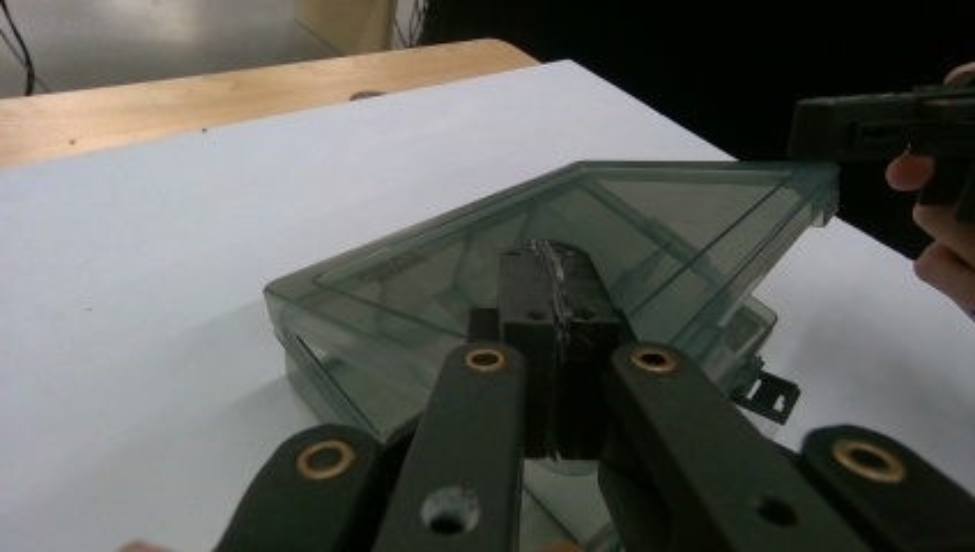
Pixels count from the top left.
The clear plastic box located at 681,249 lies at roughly 17.7 cm from the camera.
